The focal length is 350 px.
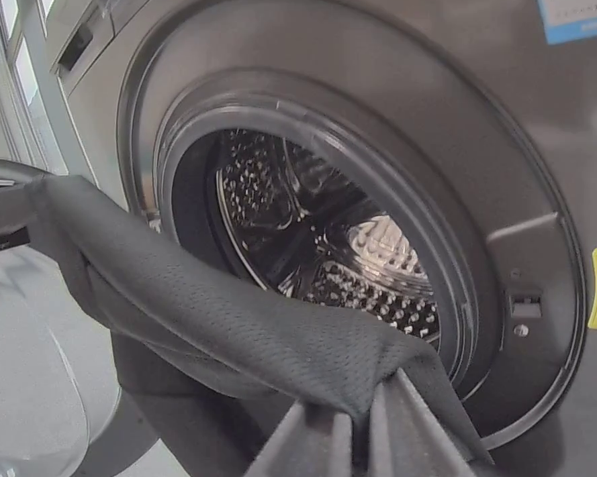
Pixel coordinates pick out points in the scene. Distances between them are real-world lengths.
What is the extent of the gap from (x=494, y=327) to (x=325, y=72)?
0.616 feet

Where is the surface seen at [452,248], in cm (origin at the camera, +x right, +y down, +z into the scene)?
(8.7, 0.8, 18.8)

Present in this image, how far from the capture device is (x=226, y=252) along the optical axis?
0.442 meters

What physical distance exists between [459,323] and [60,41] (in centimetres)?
50.3

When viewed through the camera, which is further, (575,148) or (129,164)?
(129,164)

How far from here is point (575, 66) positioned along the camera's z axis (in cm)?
9.8

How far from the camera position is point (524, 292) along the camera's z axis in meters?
0.173

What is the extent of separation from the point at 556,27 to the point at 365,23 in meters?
0.088

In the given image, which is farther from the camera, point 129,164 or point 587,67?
point 129,164

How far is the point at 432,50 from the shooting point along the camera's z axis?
0.133 m

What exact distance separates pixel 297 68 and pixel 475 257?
150mm

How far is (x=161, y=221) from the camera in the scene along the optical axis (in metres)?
0.396

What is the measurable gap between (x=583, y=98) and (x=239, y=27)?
0.641 ft

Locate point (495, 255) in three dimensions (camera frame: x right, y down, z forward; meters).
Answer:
(0.107, 0.013, 0.174)

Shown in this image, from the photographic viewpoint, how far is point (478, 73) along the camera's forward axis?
12.5cm

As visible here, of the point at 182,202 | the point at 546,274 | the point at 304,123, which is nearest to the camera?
the point at 546,274

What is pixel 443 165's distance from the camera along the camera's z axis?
166 millimetres

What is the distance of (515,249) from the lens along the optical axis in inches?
6.45

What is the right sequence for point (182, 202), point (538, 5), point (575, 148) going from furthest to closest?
point (182, 202) > point (575, 148) > point (538, 5)

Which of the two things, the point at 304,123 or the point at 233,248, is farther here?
the point at 233,248

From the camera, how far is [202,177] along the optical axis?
0.375 metres

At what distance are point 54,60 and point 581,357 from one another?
1.956ft

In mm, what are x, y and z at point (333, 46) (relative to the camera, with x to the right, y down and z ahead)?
(16, -100, 164)
